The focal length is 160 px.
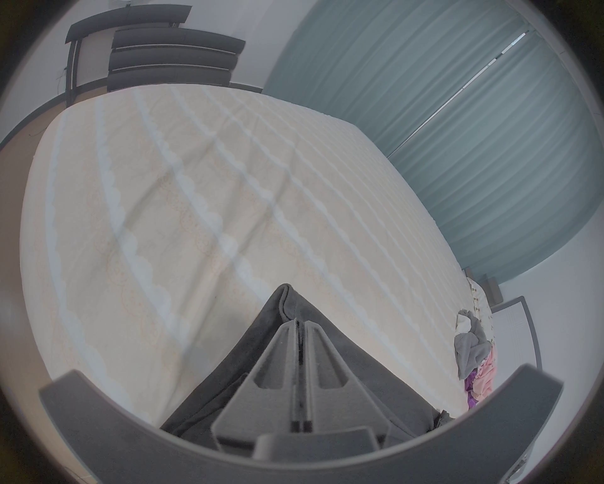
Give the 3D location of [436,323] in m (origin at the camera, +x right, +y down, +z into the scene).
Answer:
(0.347, 0.208, 0.315)

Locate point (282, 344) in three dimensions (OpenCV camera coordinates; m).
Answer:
(-0.009, 0.049, 0.069)

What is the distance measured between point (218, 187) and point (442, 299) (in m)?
0.648

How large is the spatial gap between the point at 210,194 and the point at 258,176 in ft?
0.256

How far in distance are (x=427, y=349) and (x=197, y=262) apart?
425mm

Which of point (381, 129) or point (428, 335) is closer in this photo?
point (428, 335)

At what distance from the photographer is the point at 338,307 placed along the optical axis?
185 millimetres

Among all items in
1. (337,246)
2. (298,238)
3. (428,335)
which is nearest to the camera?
(298,238)

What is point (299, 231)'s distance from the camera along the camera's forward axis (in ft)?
0.685

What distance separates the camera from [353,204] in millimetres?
325

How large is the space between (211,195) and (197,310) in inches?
4.67

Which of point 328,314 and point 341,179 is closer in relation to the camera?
point 328,314

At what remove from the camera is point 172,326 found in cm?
9.4

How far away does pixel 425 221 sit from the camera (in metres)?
0.710

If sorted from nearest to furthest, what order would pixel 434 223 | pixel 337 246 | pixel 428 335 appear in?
pixel 337 246, pixel 428 335, pixel 434 223

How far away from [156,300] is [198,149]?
192mm

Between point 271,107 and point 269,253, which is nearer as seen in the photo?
point 269,253

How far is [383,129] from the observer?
3.497ft

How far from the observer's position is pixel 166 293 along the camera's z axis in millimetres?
101

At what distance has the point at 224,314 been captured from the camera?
4.73 inches

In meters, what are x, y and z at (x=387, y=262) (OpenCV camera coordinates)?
(0.169, 0.041, 0.295)

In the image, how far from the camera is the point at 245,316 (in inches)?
5.06

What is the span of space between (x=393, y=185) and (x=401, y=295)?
0.573 metres
